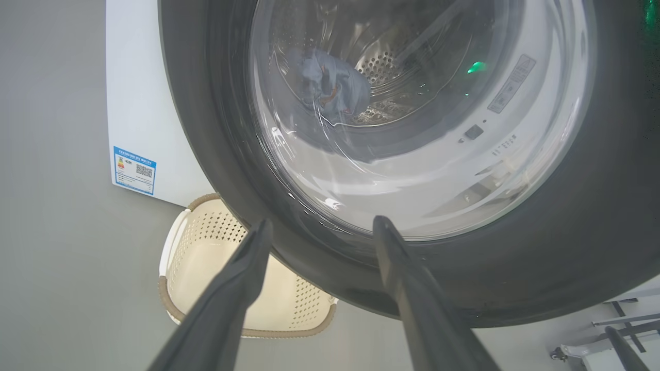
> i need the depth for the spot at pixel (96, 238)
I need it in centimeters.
Close to 39.8 centimeters.
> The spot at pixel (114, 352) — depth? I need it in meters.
The spot at pixel (114, 352) sits about 0.327 meters away.
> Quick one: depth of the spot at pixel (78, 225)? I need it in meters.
Somewhere near 0.395 meters.
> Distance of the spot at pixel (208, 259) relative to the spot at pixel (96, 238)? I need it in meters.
The distance is about 0.183 meters.
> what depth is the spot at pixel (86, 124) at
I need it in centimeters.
About 48.7 centimeters.
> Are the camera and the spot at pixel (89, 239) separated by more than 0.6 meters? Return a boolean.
False
